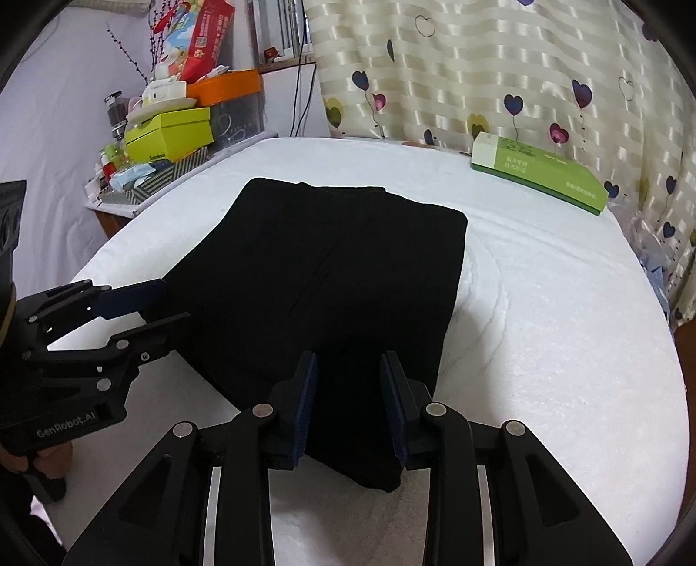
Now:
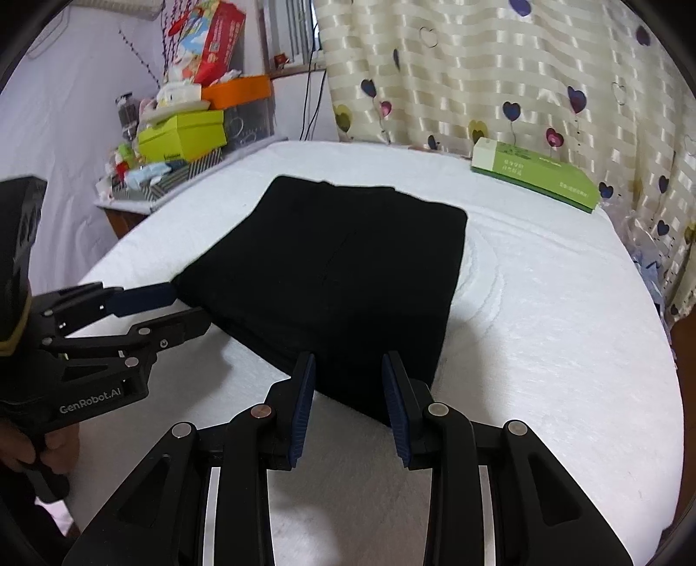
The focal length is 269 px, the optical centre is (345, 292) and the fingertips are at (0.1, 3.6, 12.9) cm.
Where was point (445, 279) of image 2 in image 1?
[443, 292]
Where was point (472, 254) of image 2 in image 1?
[472, 268]
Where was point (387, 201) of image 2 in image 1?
[376, 204]
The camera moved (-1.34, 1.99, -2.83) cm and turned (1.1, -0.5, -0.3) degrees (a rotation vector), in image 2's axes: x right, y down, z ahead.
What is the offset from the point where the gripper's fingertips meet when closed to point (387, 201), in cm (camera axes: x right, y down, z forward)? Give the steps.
Match in image 1: (376, 204)
Lens distortion: too large to triangulate
Depth ≈ 24.6 cm
Right of the camera ≈ 4.0 cm
Down from the camera ≈ -8.8 cm
Offset = (right, down, depth) - fingertips = (4.0, -8.8, 24.6) - (0.1, 3.6, 12.9) = (3.9, -12.4, 11.7) cm
Between the fingers? no
